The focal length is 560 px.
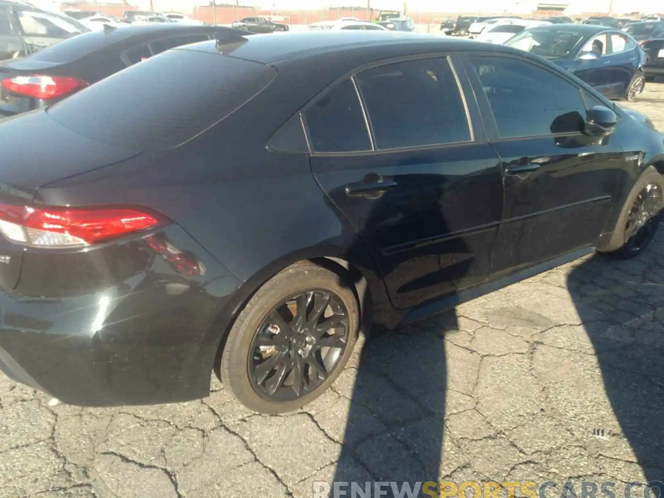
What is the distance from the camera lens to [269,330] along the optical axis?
241 cm

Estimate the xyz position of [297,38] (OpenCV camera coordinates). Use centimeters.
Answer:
(-18, -113, 297)

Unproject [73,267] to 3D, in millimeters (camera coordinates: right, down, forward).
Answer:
(-883, 64, 1901)

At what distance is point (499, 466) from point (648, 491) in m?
0.57

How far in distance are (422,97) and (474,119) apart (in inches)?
13.1

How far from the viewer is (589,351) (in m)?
3.15

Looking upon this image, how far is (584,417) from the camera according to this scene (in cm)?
265

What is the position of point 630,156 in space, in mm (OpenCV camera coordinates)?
(1995, -624, 3762)

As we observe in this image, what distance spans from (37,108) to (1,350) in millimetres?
3422

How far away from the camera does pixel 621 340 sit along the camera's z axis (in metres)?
3.25

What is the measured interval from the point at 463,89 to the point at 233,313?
170 centimetres

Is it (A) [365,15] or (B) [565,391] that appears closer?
(B) [565,391]

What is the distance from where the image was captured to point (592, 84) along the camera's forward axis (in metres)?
9.72

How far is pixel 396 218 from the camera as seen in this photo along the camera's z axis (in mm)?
2592

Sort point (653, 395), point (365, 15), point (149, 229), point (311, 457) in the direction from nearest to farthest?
point (149, 229)
point (311, 457)
point (653, 395)
point (365, 15)

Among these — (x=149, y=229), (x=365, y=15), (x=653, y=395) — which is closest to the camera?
(x=149, y=229)

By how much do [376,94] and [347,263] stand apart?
2.68 feet

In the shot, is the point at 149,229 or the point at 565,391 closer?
the point at 149,229

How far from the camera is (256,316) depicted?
2264mm

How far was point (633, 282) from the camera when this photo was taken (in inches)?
156

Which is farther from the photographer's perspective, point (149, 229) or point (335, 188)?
point (335, 188)

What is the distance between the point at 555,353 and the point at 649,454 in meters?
0.76

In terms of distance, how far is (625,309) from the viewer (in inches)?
142
